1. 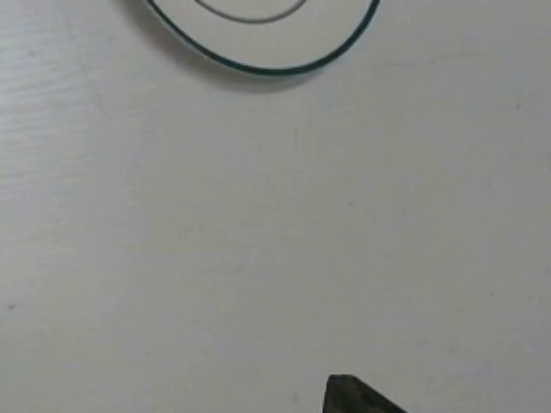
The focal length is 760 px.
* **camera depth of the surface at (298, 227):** 443 mm
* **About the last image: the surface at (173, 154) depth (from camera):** 404 mm
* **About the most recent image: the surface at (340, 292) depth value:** 455 mm
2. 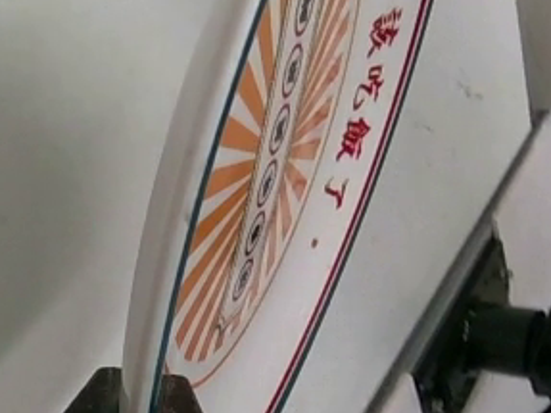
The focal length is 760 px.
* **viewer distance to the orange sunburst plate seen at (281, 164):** 189 mm
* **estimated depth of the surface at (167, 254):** 108 mm
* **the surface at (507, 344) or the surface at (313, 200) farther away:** the surface at (507, 344)
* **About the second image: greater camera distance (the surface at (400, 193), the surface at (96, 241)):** the surface at (400, 193)
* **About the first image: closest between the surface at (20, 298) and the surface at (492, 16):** the surface at (20, 298)
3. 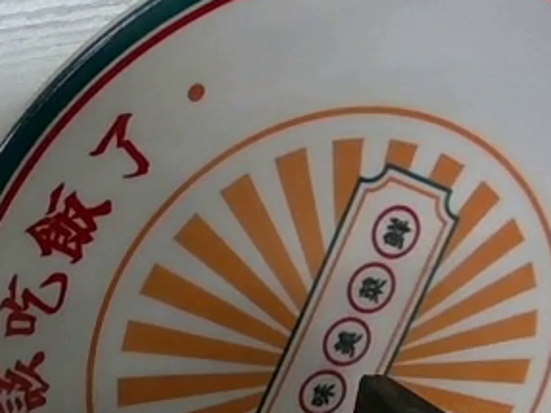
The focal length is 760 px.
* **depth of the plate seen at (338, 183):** 167 mm
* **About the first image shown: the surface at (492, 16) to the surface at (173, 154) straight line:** 265 mm
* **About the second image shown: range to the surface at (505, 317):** 670 mm
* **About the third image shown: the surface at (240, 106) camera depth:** 158 mm
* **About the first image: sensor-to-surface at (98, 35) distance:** 388 mm
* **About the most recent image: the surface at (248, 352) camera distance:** 165 mm
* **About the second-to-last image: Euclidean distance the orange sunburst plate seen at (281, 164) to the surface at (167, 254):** 84 mm
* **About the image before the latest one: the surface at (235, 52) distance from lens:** 112 mm
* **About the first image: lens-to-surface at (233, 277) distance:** 415 mm
